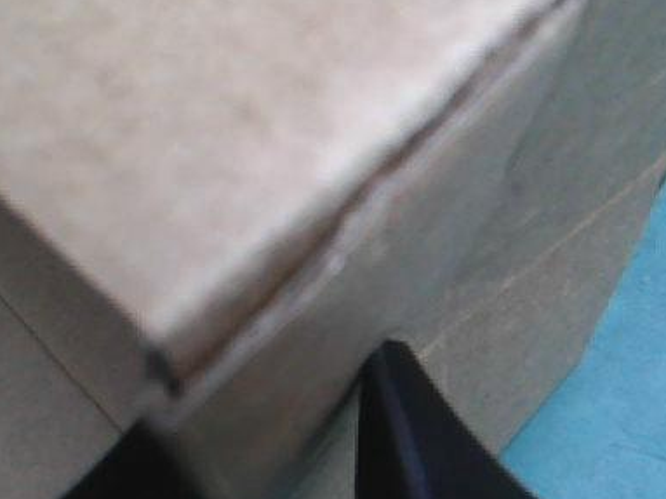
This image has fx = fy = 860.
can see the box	YES
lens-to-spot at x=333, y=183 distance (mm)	77
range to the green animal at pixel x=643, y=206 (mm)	not in frame
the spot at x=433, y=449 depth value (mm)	91
